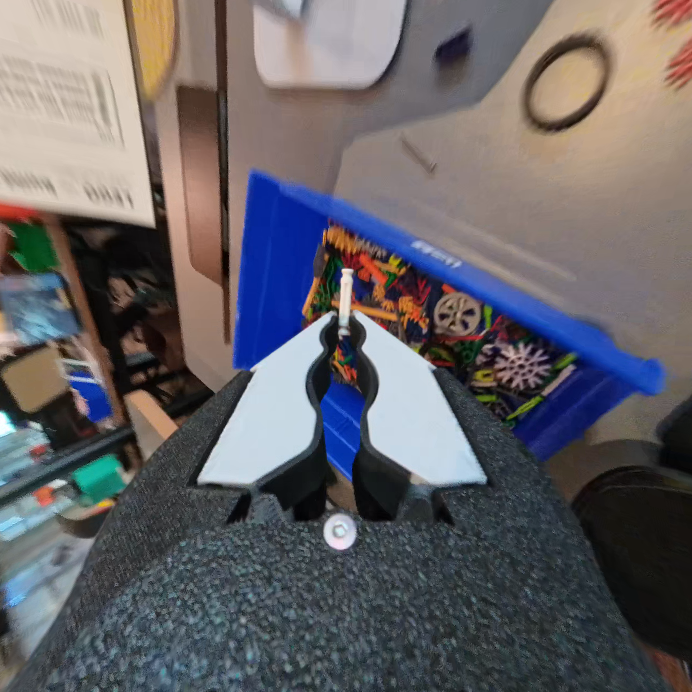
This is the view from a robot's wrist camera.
From the camera, how far is the surface at (x=294, y=129), in centimeters? Round it. Return JSON.
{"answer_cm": 30}
Which has the lower depth value, the surface at (x=19, y=609) or the short white plastic rod at (x=345, y=299)? Return JSON.
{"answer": "short white plastic rod at (x=345, y=299)"}
Work out how far the grey tabletop at (x=487, y=180) is from the camera's viewpoint. In centimeters, please. Round it. Return JSON.
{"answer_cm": 22}
Measured from the camera, is the surface at (x=4, y=504) farther than the surface at (x=299, y=56)? Return JSON.
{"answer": true}
